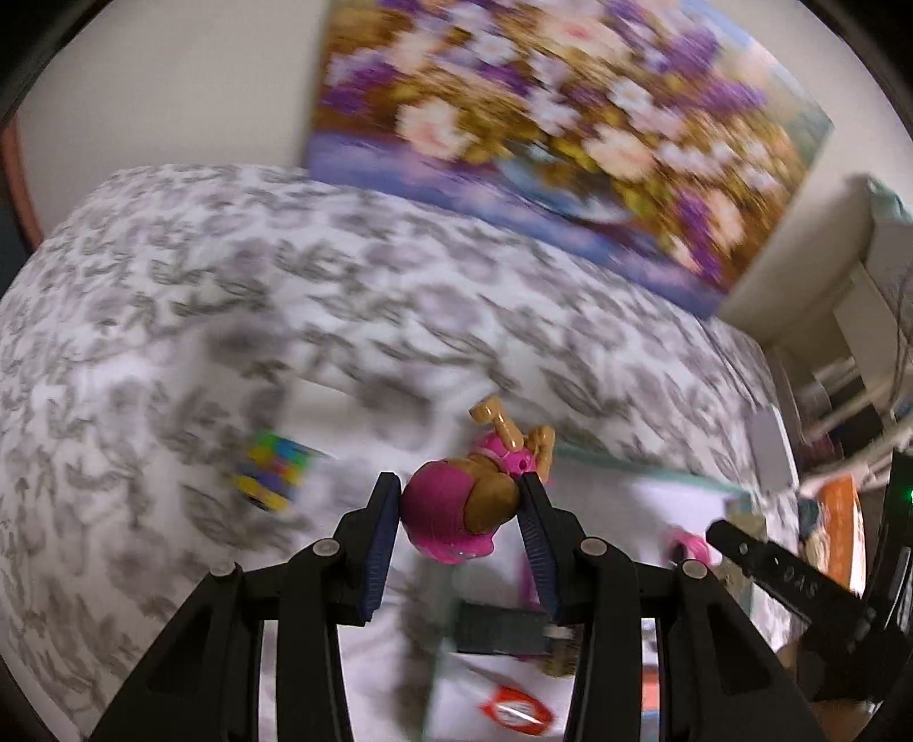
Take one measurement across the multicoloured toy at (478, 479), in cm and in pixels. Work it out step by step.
Actual size ≈ 5.6 cm
Opposite edges: (422, 552), (518, 428)
Apparent size = √((518 - 422)² + (552 - 428)²) = 157 px
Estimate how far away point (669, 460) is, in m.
0.279
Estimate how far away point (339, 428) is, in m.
0.208
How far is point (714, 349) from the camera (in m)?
0.386
